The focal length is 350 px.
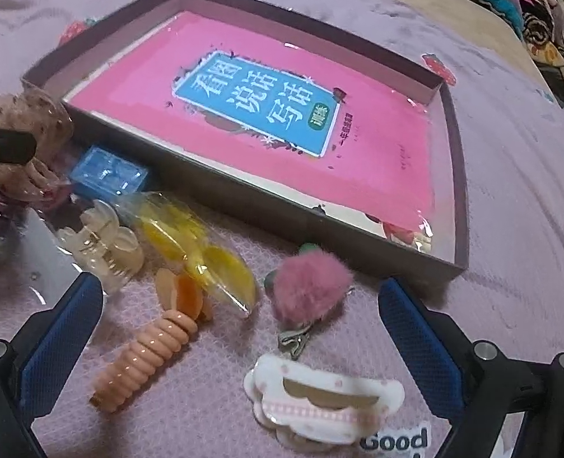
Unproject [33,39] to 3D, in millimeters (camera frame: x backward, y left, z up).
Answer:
(-234, 242, 181)

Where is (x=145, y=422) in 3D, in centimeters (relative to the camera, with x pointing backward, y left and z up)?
(-13.5, 6.0, -9.4)

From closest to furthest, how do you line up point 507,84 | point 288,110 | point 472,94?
1. point 288,110
2. point 472,94
3. point 507,84

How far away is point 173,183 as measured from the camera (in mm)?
187

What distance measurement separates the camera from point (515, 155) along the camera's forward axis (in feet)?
1.053

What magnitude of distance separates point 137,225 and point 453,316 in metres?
0.197

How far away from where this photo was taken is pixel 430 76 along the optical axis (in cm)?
30.6

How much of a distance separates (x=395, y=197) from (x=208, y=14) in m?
0.269

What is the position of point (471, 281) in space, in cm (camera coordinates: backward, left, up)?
(-21.7, -13.6, -4.1)

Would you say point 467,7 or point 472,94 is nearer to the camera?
point 472,94

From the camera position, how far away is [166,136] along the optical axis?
8.49 inches

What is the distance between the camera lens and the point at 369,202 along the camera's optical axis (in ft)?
0.765

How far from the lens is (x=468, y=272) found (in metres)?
0.220

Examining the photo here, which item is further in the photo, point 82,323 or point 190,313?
point 190,313

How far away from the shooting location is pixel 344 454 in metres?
0.151

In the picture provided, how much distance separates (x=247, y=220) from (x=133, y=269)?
69 mm

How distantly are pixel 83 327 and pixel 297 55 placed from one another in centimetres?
30.9

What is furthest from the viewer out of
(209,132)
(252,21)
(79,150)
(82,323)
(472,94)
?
(472,94)

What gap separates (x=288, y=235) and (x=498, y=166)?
251 millimetres

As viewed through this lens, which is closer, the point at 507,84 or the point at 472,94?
the point at 472,94

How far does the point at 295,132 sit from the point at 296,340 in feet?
0.489

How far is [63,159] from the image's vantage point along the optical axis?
18.1cm

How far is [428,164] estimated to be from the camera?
27.4 centimetres
